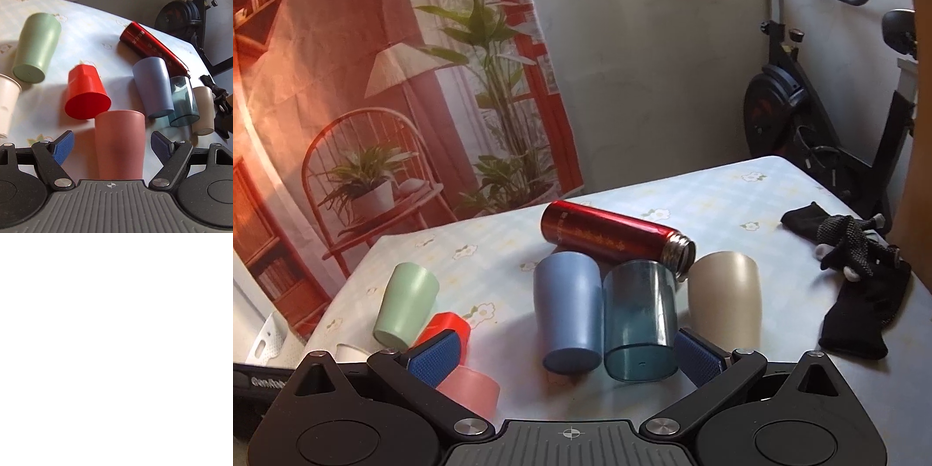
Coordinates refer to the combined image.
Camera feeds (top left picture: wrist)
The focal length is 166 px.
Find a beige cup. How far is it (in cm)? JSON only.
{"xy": [202, 111], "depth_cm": 32.5}
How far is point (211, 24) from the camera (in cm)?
112.8
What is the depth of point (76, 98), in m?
0.204
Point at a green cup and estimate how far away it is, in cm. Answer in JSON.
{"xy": [36, 47], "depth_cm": 21.1}
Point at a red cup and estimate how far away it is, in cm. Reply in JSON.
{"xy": [86, 94], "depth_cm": 20.3}
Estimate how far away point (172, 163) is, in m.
0.074
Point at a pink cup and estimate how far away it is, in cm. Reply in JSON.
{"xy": [120, 144], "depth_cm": 16.5}
